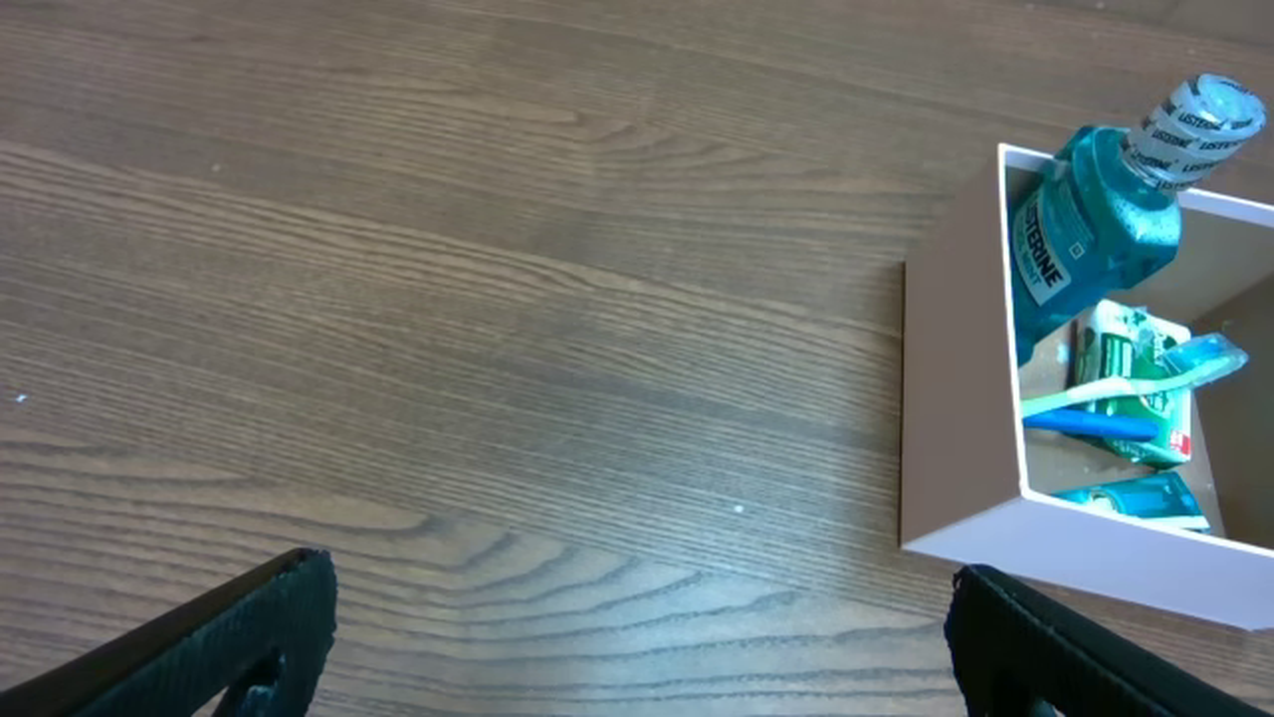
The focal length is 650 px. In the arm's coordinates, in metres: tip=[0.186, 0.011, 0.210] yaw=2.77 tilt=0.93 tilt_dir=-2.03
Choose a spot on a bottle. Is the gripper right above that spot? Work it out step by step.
Bottle: at (1095, 208)
Where the gripper would land: (577, 656)
Error right in the image: about 0.207 m
Error up in the image: about 0.170 m
Image right, in the arm's axes = (cos(yaw), sin(yaw)) = (cos(2.77), sin(2.77)) = (-0.932, 0.363)
Image up, in the arm's axes = (-sin(yaw), cos(yaw)) = (-0.363, -0.932)
Move = error right * image right + error up * image up = 0.207 * (-0.932, 0.363) + 0.170 * (-0.363, -0.932) = (-0.255, -0.083) m
Goal = tip + move = (0.186, 0.011) + (-0.255, -0.083) = (-0.069, -0.072) m
Length of the move = sqrt((-0.255)^2 + (-0.083)^2) = 0.268 m
Lined up (within 0.02 m)? 0.268 >= 0.02, so no
